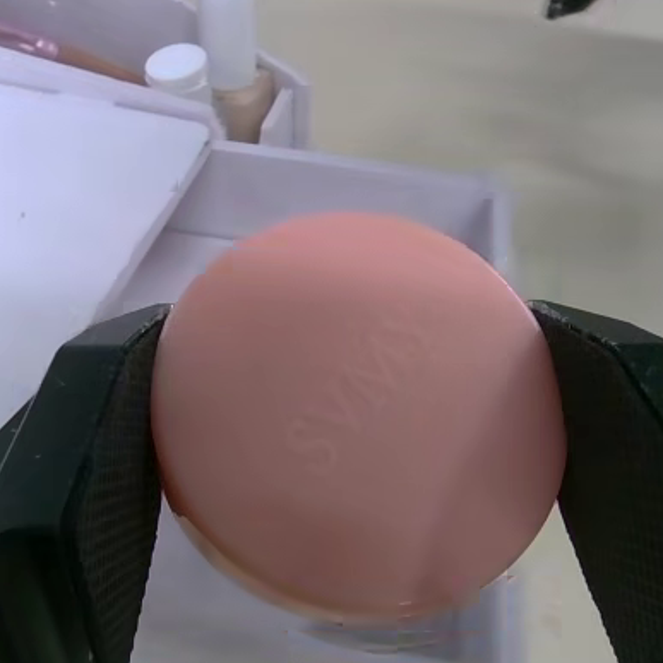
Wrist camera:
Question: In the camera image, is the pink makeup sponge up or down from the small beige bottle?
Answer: down

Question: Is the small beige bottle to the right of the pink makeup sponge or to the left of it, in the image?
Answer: left

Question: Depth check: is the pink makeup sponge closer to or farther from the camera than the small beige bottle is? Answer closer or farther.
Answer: closer

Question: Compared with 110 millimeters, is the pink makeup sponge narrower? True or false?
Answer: true

